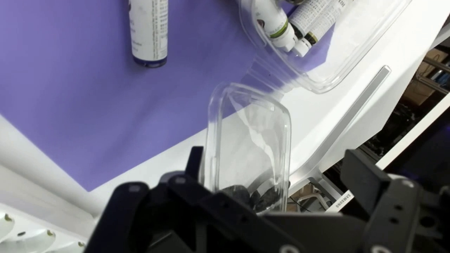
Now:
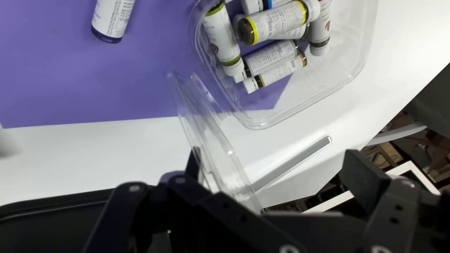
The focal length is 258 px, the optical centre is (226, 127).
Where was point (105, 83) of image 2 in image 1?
[162, 108]
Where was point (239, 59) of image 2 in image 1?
[288, 24]
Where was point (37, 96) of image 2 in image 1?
[107, 148]
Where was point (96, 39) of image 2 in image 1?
[143, 68]
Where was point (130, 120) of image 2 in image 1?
[194, 133]
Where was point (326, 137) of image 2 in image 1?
[383, 66]
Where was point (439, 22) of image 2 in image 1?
out of view
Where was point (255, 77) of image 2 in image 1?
[305, 36]
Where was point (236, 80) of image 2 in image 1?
[288, 49]
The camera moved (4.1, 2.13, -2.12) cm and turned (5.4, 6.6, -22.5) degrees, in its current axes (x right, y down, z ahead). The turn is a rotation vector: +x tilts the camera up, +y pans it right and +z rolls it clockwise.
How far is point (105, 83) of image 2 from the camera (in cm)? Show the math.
In image 1: (162, 108)
Lens distortion: small
Corrected for the turn = (162, 108) rotated by (-5.4, -6.6, 22.5) degrees = (139, 102)
Disparity in x = 139 − 105 = 34 px
Pixels from centre = 139 − 226 = -87 px
Depth = (focal length × move right − pixels from centre × move ahead) / disparity = (258 × 4.1 − (-87) × (-2.12)) / 34 = (1057.8 − 184.44) / 34 = 873.36 / 34 = 25.7 cm
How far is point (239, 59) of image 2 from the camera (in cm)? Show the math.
In image 1: (288, 24)
Lens distortion: small
Corrected for the turn = (288, 24) rotated by (-5.4, -6.6, 22.5) degrees = (285, 77)
Disparity in x = 285 − 239 = 46 px
Pixels from centre = 285 − 226 = 59 px
Depth = (focal length × move right − pixels from centre × move ahead) / disparity = (258 × 4.1 − 59 × (-2.12)) / 46 = (1057.8 − (-125.08)) / 46 = 1182.88 / 46 = 25.7 cm
